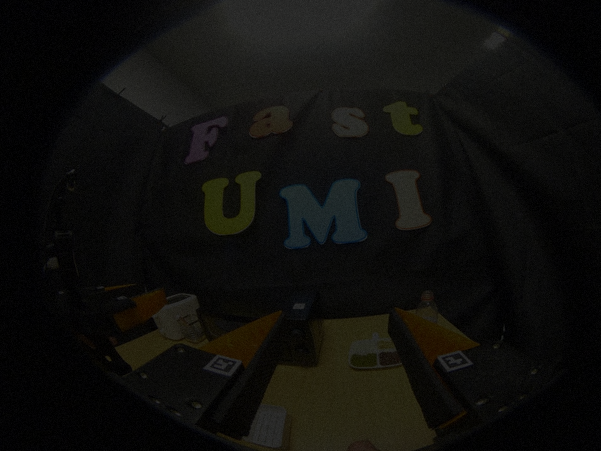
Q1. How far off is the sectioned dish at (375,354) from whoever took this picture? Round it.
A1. 16 inches

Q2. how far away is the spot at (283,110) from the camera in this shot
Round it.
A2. 35 inches

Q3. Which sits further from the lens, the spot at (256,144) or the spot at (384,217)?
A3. the spot at (256,144)

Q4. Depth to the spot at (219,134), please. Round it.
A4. 37 inches

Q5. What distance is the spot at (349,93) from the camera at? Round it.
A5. 34 inches

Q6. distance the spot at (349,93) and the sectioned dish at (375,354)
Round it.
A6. 51 inches

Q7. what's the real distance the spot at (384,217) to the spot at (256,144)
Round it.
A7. 28 inches

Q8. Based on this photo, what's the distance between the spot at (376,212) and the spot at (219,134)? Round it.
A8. 37 inches

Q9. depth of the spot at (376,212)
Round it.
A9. 29 inches

